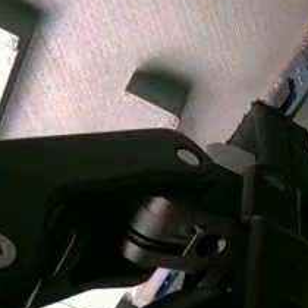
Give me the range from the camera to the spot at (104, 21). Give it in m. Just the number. 0.166
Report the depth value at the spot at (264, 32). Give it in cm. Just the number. 16.0
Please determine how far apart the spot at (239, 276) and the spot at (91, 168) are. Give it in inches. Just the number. 1.2
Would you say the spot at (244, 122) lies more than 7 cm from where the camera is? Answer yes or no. yes
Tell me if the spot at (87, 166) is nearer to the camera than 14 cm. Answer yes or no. yes
